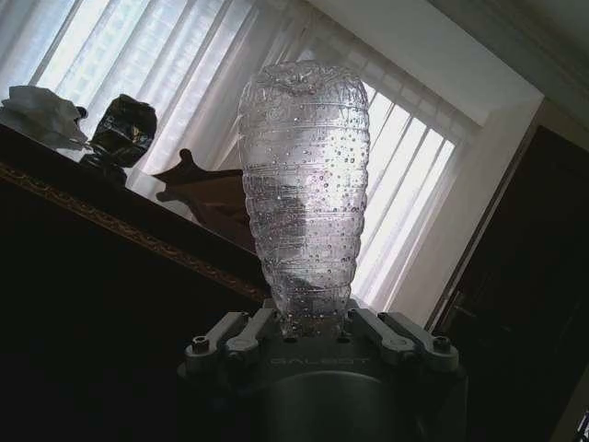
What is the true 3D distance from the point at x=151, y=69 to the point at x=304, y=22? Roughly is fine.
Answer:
100 centimetres
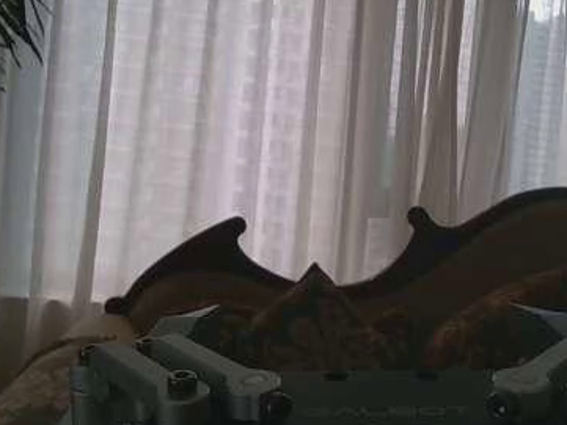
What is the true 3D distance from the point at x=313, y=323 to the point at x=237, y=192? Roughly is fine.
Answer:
97 centimetres
